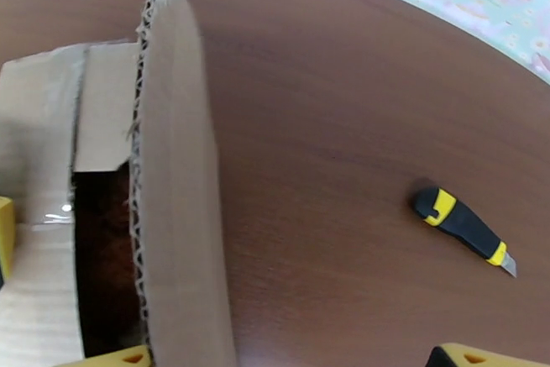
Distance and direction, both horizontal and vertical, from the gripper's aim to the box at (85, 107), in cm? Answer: 11.3 left and 5.1 up
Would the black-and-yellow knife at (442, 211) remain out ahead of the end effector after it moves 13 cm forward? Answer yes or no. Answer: Yes.
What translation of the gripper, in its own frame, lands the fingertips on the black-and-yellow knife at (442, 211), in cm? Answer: 13.4 right, 9.9 down and 23.6 forward
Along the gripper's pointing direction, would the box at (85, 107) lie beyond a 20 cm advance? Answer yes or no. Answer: No.
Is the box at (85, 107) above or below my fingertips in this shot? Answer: Above.
